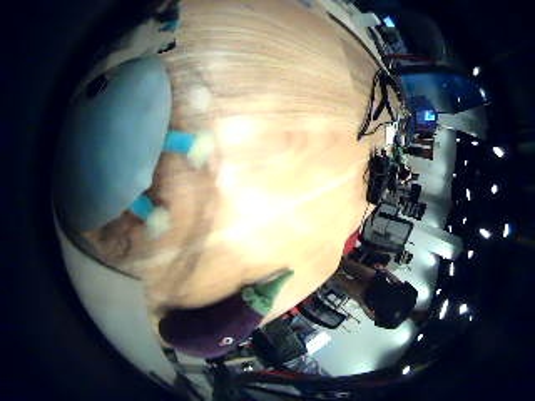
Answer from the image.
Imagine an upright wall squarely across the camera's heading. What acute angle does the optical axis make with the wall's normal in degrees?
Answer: 55
